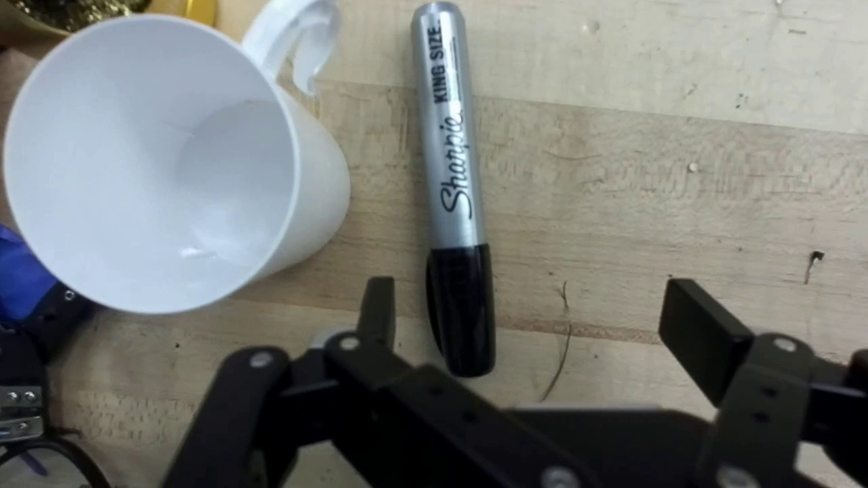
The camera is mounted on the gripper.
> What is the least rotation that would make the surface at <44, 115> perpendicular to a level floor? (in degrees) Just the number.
6
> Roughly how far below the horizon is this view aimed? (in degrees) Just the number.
86
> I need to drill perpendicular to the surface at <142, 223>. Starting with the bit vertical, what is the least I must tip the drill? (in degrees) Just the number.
88
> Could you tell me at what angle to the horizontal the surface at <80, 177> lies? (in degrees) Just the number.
89
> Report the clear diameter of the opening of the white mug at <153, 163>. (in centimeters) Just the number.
7
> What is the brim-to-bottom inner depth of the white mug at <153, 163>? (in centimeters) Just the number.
7
